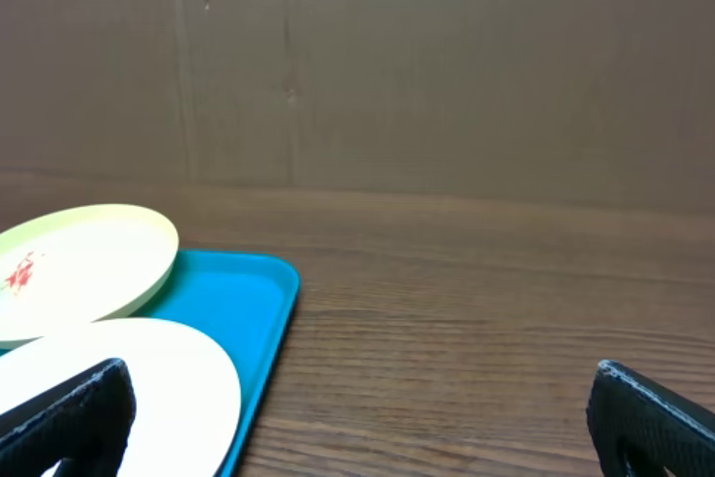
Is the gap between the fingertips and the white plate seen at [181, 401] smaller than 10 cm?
No
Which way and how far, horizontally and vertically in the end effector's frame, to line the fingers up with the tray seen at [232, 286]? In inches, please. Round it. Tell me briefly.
It's 5 in left and 7 in down.
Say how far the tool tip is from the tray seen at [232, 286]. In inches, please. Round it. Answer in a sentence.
The gap from the gripper tips to the tray seen at [232, 286] is around 14 in.
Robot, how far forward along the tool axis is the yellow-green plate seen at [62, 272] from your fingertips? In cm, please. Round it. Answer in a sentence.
The gripper's remaining advance to be level with the yellow-green plate seen at [62, 272] is 30 cm.
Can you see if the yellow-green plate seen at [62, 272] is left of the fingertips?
Yes
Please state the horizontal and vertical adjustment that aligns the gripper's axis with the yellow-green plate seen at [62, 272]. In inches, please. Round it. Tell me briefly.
Move the gripper 11 in left and 6 in down.
